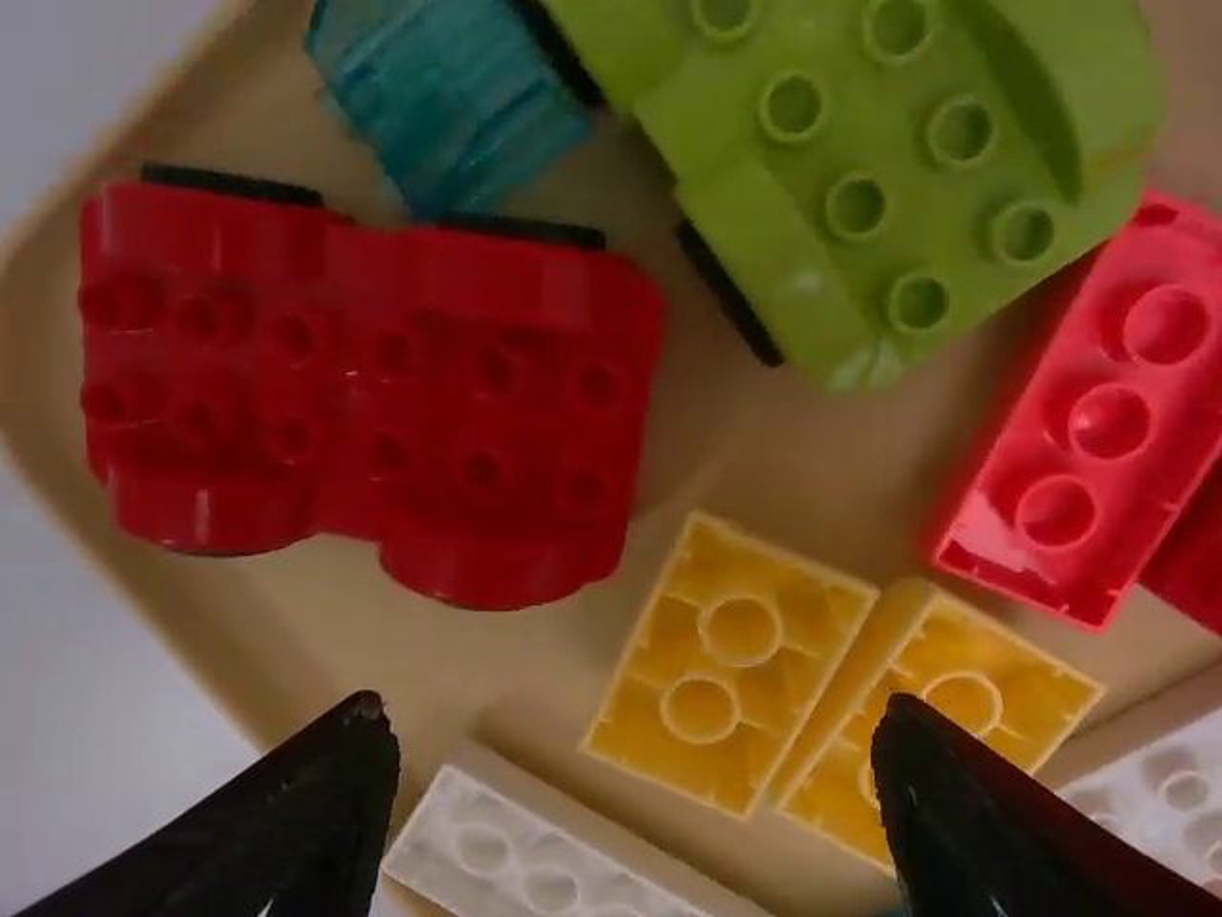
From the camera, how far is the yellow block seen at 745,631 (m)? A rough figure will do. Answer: Roughly 0.12 m.
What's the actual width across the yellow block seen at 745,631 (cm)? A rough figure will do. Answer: Around 3 cm, I'd say.
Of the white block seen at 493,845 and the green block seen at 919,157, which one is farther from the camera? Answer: Probably the white block.
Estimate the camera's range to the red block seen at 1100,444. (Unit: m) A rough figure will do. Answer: Somewhere near 0.12 m.
